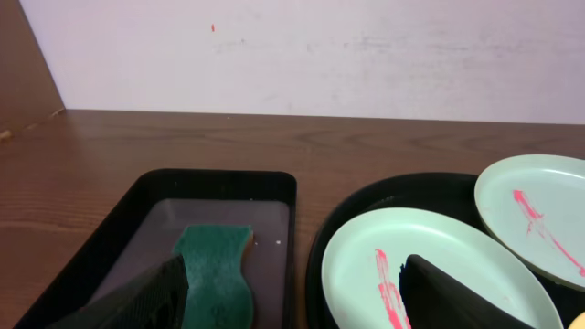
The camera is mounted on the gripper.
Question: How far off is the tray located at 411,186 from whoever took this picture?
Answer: 39.0 cm.

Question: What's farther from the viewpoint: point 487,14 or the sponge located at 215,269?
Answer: Point 487,14.

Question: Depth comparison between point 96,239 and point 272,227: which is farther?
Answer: Point 272,227.

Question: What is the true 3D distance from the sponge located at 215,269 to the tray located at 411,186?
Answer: 26.7 cm.

